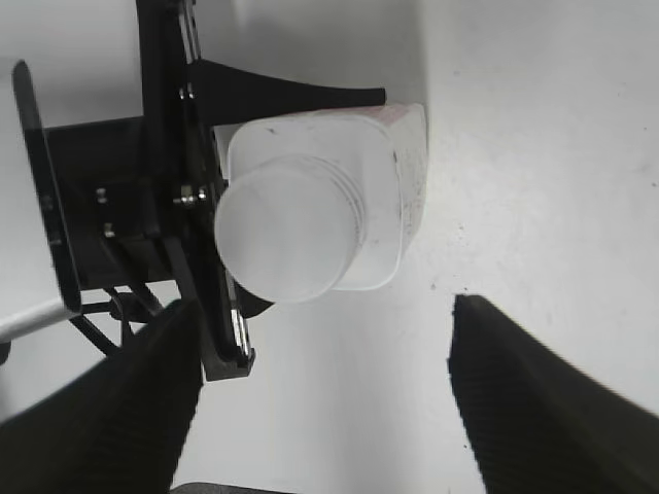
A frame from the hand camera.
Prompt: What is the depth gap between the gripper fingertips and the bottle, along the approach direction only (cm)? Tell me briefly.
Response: The bottle is 5.1 cm ahead.

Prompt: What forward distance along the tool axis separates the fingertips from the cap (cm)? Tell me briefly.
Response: About 3.1 cm.

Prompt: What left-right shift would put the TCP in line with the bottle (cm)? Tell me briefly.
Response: Just about 2.0 cm to the right.

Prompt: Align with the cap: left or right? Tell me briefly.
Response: Left!

